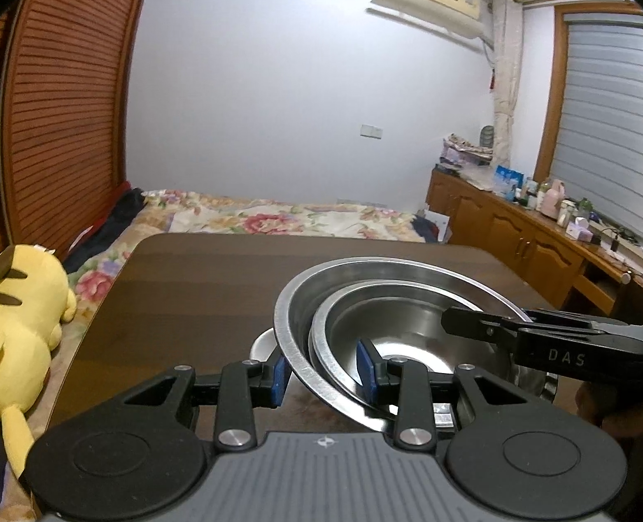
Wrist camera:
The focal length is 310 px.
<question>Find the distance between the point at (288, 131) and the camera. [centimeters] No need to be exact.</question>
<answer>Looks like 199 centimeters.</answer>
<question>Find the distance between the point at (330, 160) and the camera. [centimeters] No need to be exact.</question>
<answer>Around 214 centimeters.</answer>
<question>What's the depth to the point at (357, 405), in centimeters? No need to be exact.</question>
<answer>That's 11 centimeters.</answer>
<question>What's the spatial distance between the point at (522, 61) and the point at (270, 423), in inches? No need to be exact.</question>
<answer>The distance is about 105 inches.</answer>
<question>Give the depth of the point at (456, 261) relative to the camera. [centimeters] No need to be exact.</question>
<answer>It's 53 centimeters away.</answer>
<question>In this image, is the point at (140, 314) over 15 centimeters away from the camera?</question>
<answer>yes</answer>
